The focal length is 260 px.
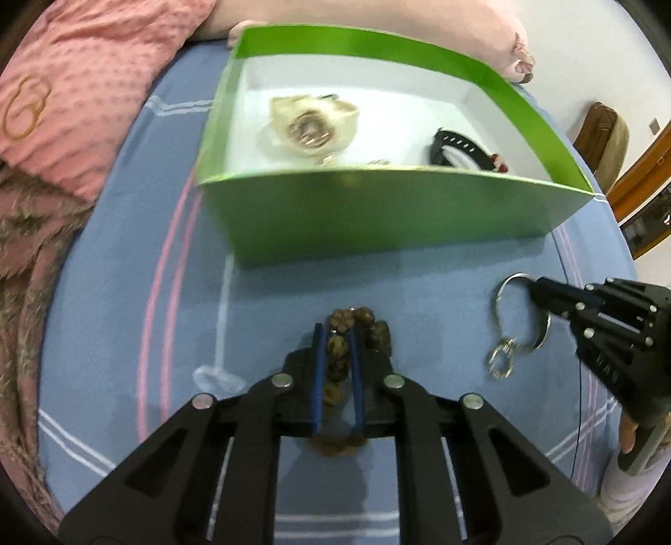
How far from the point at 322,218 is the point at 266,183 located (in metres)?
0.033

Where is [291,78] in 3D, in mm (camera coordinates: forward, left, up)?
(205, 44, 188)

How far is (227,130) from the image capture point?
116mm

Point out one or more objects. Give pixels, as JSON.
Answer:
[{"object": "brown bead bracelet", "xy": [338, 348]}, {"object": "brownish fringed scarf", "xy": [25, 260]}, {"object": "pink dotted cloth", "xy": [76, 84]}]

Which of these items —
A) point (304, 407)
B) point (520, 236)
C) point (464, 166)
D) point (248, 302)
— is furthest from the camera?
point (464, 166)

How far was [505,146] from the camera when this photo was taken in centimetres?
21.7

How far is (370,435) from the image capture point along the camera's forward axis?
0.064m

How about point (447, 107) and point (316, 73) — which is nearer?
point (316, 73)

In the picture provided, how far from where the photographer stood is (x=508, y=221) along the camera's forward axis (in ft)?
0.474

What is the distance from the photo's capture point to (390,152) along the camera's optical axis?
19.1cm

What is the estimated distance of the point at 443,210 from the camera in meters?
0.118

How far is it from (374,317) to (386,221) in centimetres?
5.0

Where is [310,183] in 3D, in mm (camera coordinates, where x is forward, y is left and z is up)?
(84, 8, 28)

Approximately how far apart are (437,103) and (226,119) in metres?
0.251

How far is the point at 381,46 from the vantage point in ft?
0.602

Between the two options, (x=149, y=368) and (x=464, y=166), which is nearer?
(x=149, y=368)

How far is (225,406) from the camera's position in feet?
0.220

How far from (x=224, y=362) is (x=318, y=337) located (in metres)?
0.054
